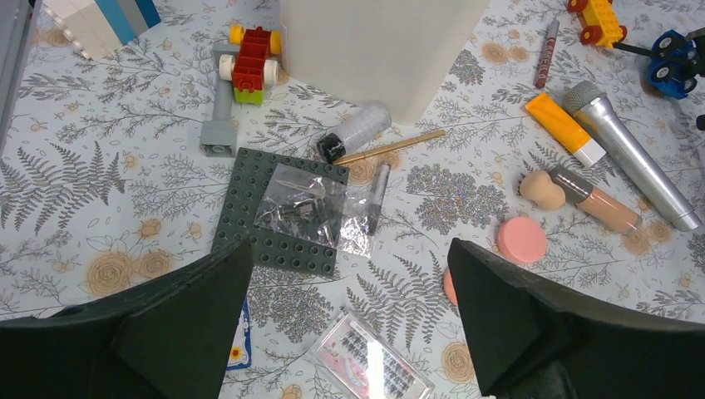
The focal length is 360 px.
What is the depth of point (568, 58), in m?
0.545
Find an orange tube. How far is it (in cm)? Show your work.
Position in the image: (564, 126)
Endpoints: (533, 99), (597, 161)
Apparent size = √((597 − 533)² + (161 − 99)²) = 89 px
Physical size ≈ 11.7 cm
Distance from the camera = focal length × physical size ÷ apparent size = 360 × 11.7 ÷ 89 = 47.3 cm
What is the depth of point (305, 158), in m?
0.422
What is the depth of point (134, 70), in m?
0.427
